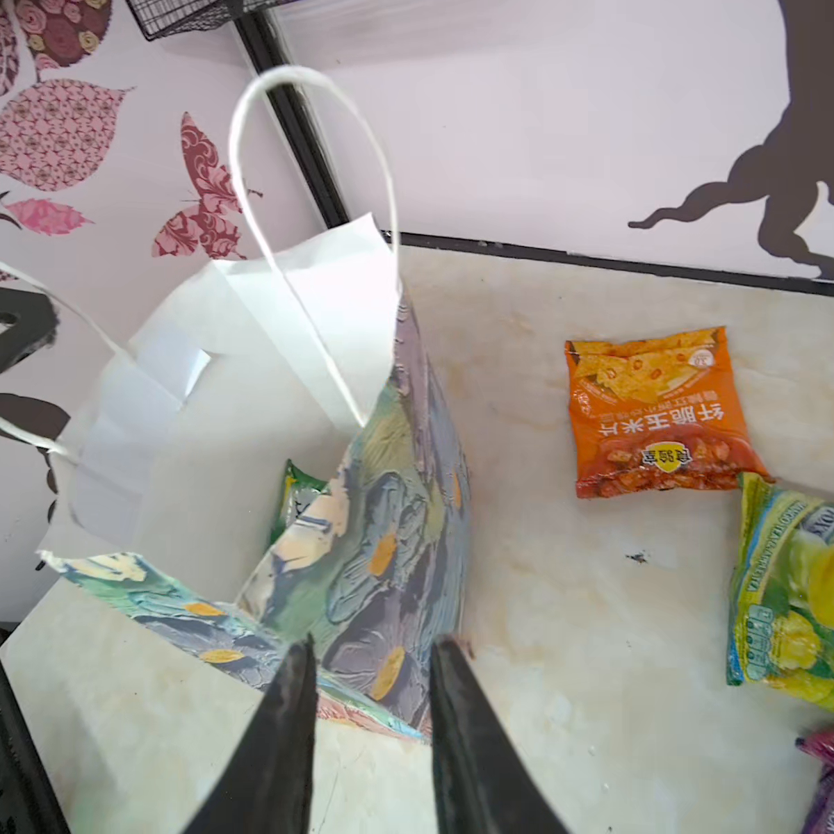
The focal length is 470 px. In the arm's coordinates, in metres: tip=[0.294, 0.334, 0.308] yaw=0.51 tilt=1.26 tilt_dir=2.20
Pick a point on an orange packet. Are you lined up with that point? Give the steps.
Orange packet: pixel (653, 411)
Going straight down, the gripper lands at: (536, 809)
Gap right in the picture ≈ 0.161 m
Gap up in the picture ≈ 0.237 m
Picture right, in the arm's axes = (cos(yaw), sin(yaw)) = (cos(0.51), sin(0.51)) = (0.873, 0.488)
Picture up, in the arm's axes = (-sin(yaw), cos(yaw)) = (-0.488, 0.873)
Move = gap right * picture right + gap up * picture up = 0.161 * (0.873, 0.488) + 0.237 * (-0.488, 0.873) = (0.025, 0.285) m
Target = tip + move = (0.294, 0.334) + (0.025, 0.285) = (0.319, 0.619) m
Length of the move = sqrt(0.025^2 + 0.285^2) = 0.286 m
Lined up (within 0.02 m)? 0.286 >= 0.02, so no
